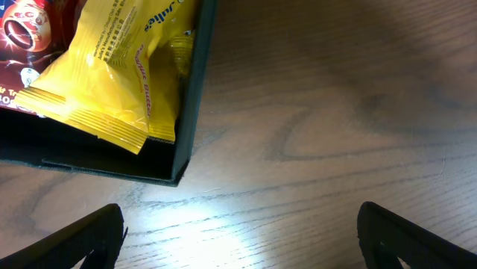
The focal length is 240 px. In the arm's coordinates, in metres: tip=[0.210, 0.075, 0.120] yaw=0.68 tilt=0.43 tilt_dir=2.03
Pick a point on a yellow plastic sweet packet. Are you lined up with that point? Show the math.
Yellow plastic sweet packet: pixel (90, 92)
Going straight down, the gripper lands at: (222, 168)
Gap right in the image ≈ -0.071 m
Gap up in the image ≈ 0.055 m
Image right, in the arm's axes = (cos(yaw), sin(yaw)) = (cos(0.68), sin(0.68)) = (0.778, 0.629)
Image up, in the arm's axes = (-sin(yaw), cos(yaw)) = (-0.629, 0.778)
Move = gap right × image right + gap up × image up = -0.071 × (0.778, 0.629) + 0.055 × (-0.629, 0.778) = (-0.090, -0.002) m
Target = tip + move = (0.210, 0.075) + (-0.090, -0.002) = (0.120, 0.073) m
Distance to move = √((-0.090)² + (-0.002)²) = 0.090 m
Lined up (within 0.02 m)? 0.090 ≥ 0.02, so no
